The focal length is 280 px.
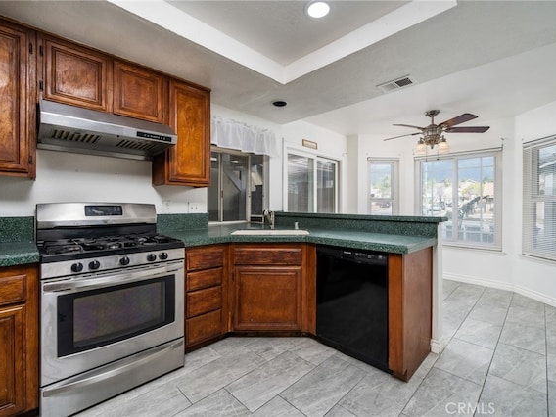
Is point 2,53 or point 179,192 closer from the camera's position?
point 2,53

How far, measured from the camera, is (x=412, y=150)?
499 cm

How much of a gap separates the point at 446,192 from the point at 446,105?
1.75 metres

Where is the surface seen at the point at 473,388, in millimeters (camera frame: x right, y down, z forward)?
(1280, 1175, 1765)

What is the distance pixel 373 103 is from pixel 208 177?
229 centimetres

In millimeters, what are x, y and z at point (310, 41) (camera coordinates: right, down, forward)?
(258, -1297, 2139)

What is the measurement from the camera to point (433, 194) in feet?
15.9

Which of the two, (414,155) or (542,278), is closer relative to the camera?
(542,278)

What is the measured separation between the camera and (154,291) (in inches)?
76.6

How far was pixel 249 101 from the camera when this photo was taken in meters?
3.01

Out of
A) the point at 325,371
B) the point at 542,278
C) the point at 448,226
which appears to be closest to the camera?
the point at 325,371

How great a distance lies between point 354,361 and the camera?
6.90 ft

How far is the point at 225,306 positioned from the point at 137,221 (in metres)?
1.06

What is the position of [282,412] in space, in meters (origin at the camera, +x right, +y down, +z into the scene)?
(0.03, 1.17, 1.59)

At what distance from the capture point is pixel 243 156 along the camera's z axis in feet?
11.9

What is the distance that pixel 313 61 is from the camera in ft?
7.51

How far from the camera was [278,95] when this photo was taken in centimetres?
282

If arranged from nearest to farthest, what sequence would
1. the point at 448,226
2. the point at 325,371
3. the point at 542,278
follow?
the point at 325,371 → the point at 542,278 → the point at 448,226

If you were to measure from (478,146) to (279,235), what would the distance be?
3862 millimetres

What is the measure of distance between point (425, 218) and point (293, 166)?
231cm

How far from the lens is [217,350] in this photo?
2.28 meters

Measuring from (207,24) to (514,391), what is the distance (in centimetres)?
323

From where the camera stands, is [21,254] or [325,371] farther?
[325,371]
